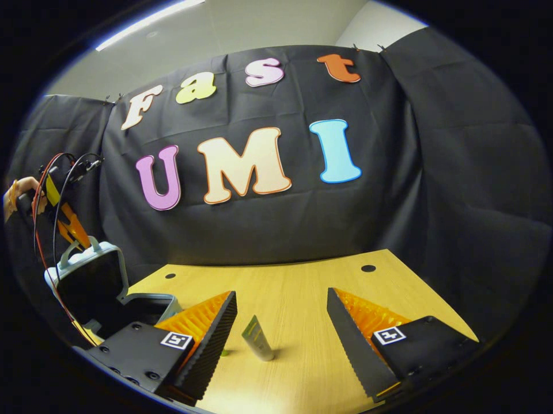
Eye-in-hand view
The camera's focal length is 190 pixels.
| the surface at x=243, y=292 depth from viewpoint | 57 cm |
| the surface at x=316, y=199 camera depth | 75 cm |
| depth to the surface at x=334, y=204 | 74 cm |
